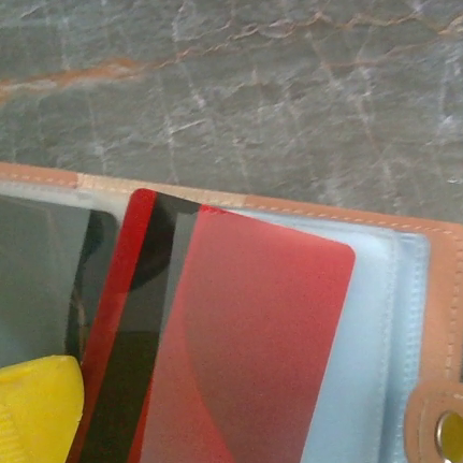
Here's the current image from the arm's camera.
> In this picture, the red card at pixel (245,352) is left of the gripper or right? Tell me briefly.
In this image, the red card at pixel (245,352) sits on the gripper's left.
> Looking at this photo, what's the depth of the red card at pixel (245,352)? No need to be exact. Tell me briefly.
In this image, the depth of the red card at pixel (245,352) is roughly 9 cm.
